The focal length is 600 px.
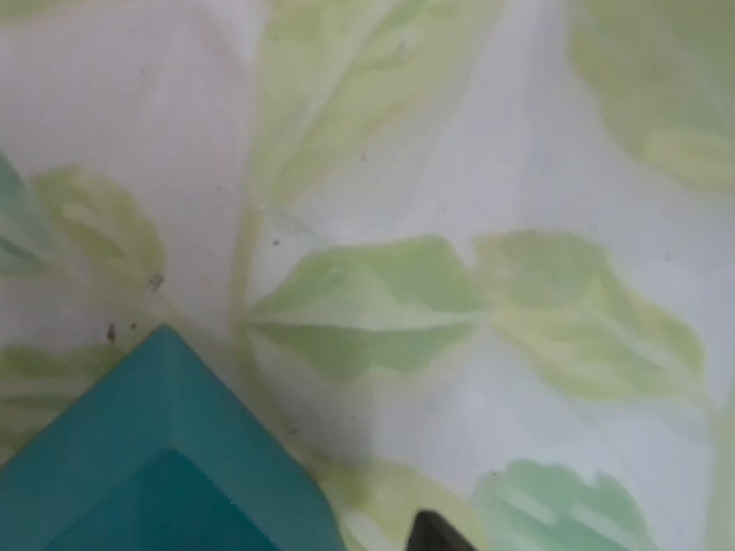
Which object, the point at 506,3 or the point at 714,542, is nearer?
the point at 506,3

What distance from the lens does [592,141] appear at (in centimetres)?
10.8

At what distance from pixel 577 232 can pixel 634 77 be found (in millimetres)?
23

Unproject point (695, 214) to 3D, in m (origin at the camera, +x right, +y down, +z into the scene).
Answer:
(0.049, -0.010, 0.118)

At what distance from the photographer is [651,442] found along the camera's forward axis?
130mm

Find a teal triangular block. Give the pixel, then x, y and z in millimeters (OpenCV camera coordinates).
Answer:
(162, 530), at (-24, 29, 71)

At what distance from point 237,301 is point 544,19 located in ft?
0.198

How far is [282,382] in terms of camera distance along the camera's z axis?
0.343 ft

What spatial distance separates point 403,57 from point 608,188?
1.54 inches

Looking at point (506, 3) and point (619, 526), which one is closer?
point (506, 3)

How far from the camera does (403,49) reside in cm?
9.3

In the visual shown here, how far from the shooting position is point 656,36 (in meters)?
0.106

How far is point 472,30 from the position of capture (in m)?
0.096

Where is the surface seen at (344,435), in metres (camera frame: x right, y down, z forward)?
(-0.005, 0.026, 0.111)

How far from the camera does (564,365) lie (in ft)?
0.393

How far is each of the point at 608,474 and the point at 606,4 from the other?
7.6 centimetres

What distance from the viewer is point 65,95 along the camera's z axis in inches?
3.09
